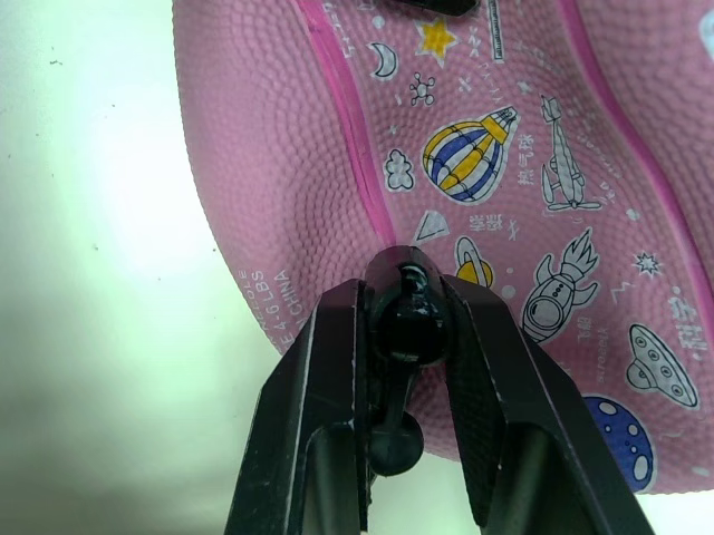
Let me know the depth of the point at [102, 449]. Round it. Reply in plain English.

Seen from the camera, the point at [102, 449] lies at a depth of 0.15 m.

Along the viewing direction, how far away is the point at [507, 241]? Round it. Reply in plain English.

The point at [507, 241] has a depth from the camera of 0.11 m.

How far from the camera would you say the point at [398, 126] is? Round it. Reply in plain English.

From the look of it, the point at [398, 126] is 0.10 m from the camera.

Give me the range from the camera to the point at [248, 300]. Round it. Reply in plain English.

The depth at the point at [248, 300] is 0.10 m.

